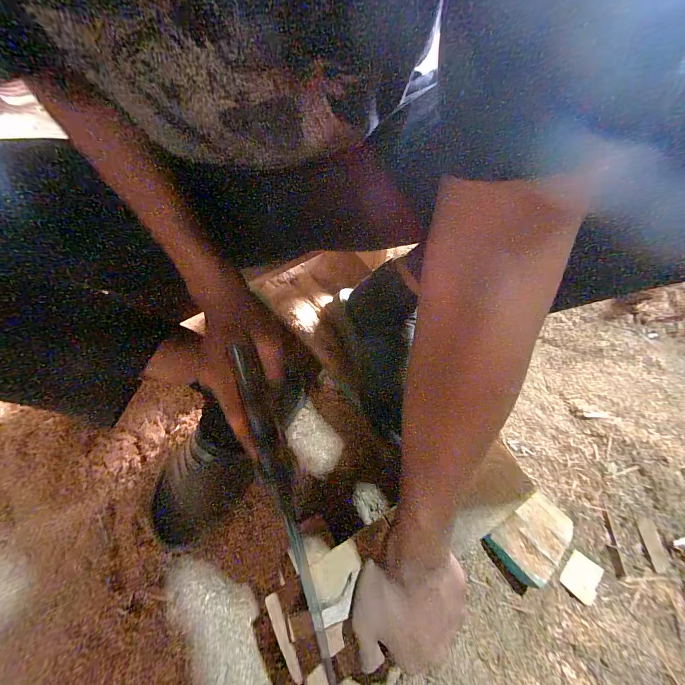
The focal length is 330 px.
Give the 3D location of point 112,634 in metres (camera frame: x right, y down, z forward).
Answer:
(-0.249, 0.316, 0.359)

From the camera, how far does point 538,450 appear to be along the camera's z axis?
1.444 feet

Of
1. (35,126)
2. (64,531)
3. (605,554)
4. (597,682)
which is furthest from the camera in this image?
(35,126)

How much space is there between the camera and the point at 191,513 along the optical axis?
16.46 inches

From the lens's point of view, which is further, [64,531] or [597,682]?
[64,531]

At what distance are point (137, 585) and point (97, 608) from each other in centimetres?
4.5

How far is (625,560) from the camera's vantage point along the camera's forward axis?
0.371 metres

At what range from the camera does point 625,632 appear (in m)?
0.337

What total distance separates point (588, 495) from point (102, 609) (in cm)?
57.6

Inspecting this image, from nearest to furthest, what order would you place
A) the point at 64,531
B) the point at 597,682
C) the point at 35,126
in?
the point at 597,682
the point at 64,531
the point at 35,126

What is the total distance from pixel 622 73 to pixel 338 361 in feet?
1.483

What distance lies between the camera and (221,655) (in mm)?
347

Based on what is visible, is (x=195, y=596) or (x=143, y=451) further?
(x=143, y=451)

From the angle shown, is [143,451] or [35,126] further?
[35,126]

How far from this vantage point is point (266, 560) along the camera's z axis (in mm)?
395

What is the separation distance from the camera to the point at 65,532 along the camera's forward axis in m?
0.412

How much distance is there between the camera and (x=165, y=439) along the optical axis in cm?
46.5

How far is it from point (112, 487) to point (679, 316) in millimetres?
879

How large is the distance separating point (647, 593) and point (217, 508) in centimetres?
49.1

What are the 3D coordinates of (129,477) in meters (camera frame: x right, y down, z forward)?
(-0.284, 0.180, 0.442)

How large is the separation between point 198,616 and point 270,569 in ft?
0.282

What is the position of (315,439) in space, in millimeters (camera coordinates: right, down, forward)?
(-37, 137, 468)

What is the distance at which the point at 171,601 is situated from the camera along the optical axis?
372 mm
